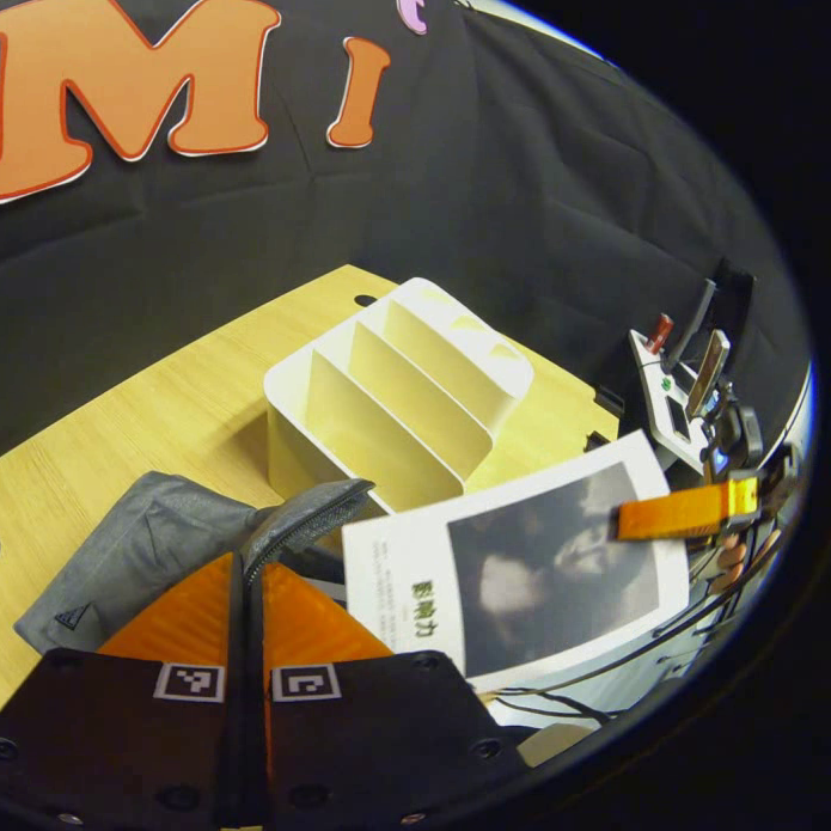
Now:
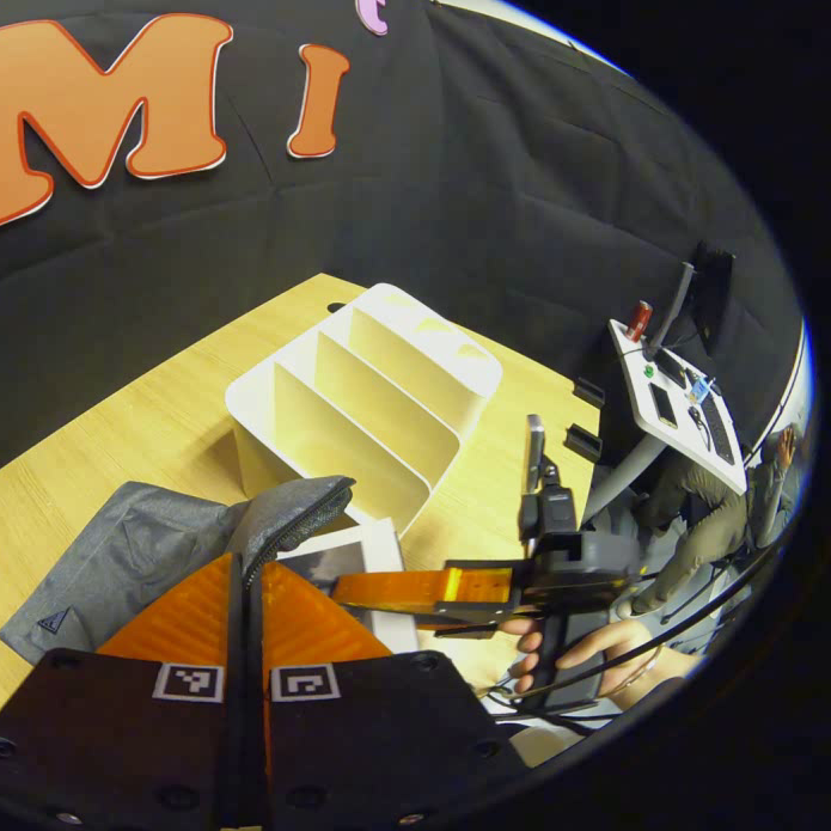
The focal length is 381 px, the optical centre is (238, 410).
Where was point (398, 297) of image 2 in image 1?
[434, 293]
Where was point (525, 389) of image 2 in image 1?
[549, 394]
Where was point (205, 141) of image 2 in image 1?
[247, 123]
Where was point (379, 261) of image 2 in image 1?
[408, 256]
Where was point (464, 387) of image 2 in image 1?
[498, 388]
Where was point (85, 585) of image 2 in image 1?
[105, 580]
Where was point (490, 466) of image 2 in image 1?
[515, 468]
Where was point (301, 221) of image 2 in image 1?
[336, 211]
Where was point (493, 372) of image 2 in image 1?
[524, 374]
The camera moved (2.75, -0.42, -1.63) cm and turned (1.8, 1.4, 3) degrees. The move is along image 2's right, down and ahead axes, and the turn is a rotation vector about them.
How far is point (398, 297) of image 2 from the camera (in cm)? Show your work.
Same point in image 1: (434, 293)
Lens distortion: too large to triangulate
Depth ≈ 52.4 cm
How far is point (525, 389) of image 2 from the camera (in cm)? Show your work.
Same point in image 1: (549, 394)
Lens distortion: too large to triangulate
Depth ≈ 61.8 cm
